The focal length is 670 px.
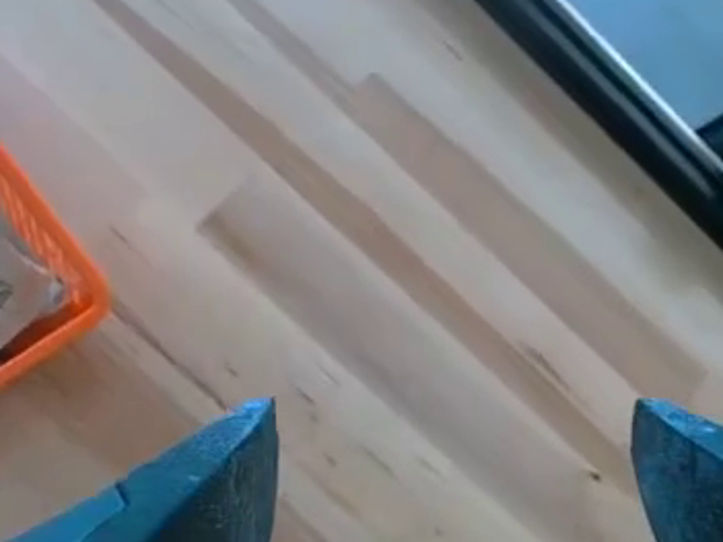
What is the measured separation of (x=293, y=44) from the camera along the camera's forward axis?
0.31 metres

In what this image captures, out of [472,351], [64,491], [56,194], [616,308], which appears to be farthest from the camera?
[616,308]

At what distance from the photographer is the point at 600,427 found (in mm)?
308

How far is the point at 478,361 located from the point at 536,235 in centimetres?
7.0

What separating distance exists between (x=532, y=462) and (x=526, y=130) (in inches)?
6.35

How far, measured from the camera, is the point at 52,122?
278 mm

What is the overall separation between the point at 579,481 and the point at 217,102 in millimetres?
236

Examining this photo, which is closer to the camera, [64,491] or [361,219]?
[64,491]

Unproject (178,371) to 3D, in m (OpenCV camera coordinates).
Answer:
(-0.072, 0.040, 0.268)

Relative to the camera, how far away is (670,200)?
1.136ft

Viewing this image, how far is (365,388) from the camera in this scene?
11.20 inches

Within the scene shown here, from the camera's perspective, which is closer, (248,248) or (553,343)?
(248,248)

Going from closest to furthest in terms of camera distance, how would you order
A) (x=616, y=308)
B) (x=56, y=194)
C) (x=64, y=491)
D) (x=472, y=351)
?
(x=64, y=491)
(x=56, y=194)
(x=472, y=351)
(x=616, y=308)

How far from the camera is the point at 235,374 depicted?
10.75 inches

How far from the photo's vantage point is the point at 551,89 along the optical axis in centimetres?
34.2

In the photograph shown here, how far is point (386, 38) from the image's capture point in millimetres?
324

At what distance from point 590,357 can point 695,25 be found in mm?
1477

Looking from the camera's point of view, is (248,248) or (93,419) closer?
(93,419)

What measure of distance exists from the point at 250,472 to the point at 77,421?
0.630ft

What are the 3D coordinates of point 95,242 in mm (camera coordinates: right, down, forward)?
(-105, -11, 271)

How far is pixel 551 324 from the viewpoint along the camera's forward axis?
1.028ft

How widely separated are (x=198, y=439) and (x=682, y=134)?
0.32 m

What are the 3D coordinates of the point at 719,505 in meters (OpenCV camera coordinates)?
(0.044, 0.029, 0.078)
